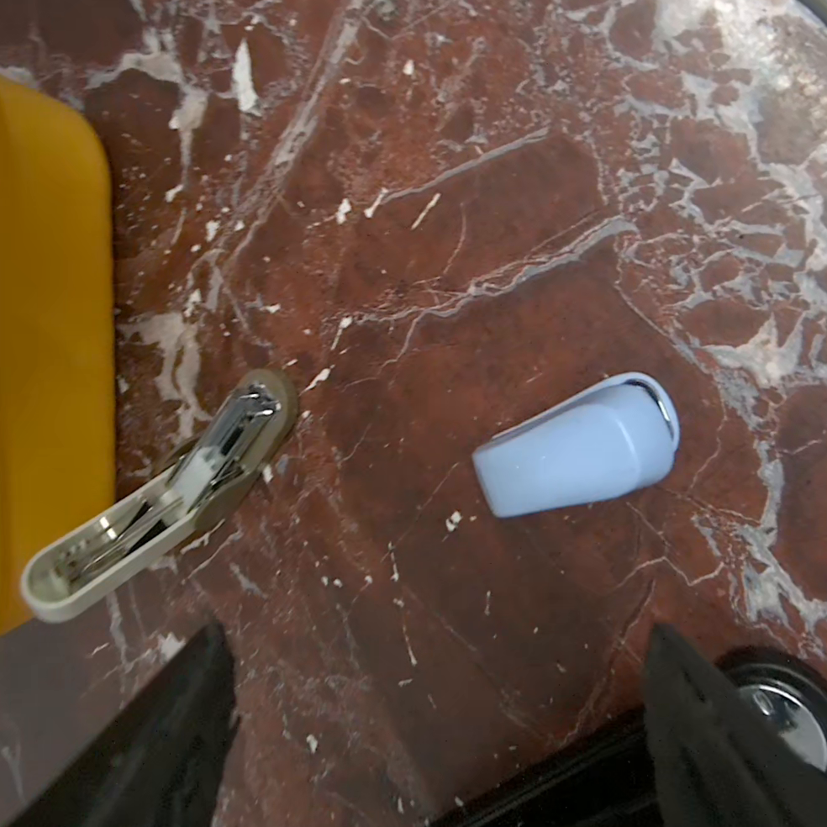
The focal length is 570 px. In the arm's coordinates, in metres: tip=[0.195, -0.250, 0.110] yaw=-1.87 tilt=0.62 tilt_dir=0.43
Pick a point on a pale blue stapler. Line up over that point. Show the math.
Pale blue stapler: at (577, 445)
Spot straight below the gripper: (544, 516)
Gap right in the picture: about 0.010 m
Gap up in the picture: about 0.021 m
Picture right, in the arm's axes = (cos(yaw), sin(yaw)) = (cos(-1.87), sin(-1.87)) = (-0.295, -0.956)
Picture up, in the arm's axes = (-sin(yaw), cos(yaw)) = (0.956, -0.295)
Move = gap right * picture right + gap up * picture up = 0.010 * (-0.295, -0.956) + 0.021 * (0.956, -0.295) = (0.017, -0.016) m
New position = tip + move = (0.195, -0.250) + (0.017, -0.016) = (0.212, -0.266) m
Length of the move = sqrt(0.017^2 + (-0.016)^2) = 0.023 m
Lined up before the move (within 0.02 m)? 0.023 >= 0.02, so no
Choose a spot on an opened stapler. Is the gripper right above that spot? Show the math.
Opened stapler: at (158, 501)
Spot straight below the gripper: (544, 516)
Gap right in the picture: about -0.155 m
Gap up in the picture: about -0.013 m, after correcting for the viewing angle (in raw pixels, the point is above the landing spot)
Picture right, in the arm's axes = (cos(yaw), sin(yaw)) = (cos(-1.87), sin(-1.87)) = (-0.295, -0.956)
Picture up, in the arm's axes = (-sin(yaw), cos(yaw)) = (0.956, -0.295)
Move = gap right * picture right + gap up * picture up = -0.155 * (-0.295, -0.956) + (-0.013) * (0.956, -0.295) = (0.033, 0.152) m
New position = tip + move = (0.195, -0.250) + (0.033, 0.152) = (0.228, -0.098) m
Length of the move = sqrt(0.033^2 + 0.152^2) = 0.156 m
Lined up (within 0.02 m)? 0.156 >= 0.02, so no
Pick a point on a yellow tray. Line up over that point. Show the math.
Yellow tray: at (44, 266)
Spot straight below the gripper: (544, 516)
Gap right in the picture: about -0.205 m
Gap up in the picture: about 0.074 m
Picture right, in the arm's axes = (cos(yaw), sin(yaw)) = (cos(-1.87), sin(-1.87)) = (-0.295, -0.956)
Picture up, in the arm's axes = (-sin(yaw), cos(yaw)) = (0.956, -0.295)
Move = gap right * picture right + gap up * picture up = -0.205 * (-0.295, -0.956) + 0.074 * (0.956, -0.295) = (0.131, 0.174) m
New position = tip + move = (0.195, -0.250) + (0.131, 0.174) = (0.326, -0.076) m
Length of the move = sqrt(0.131^2 + 0.174^2) = 0.218 m
Lined up before the move (within 0.02 m)? 0.218 >= 0.02, so no
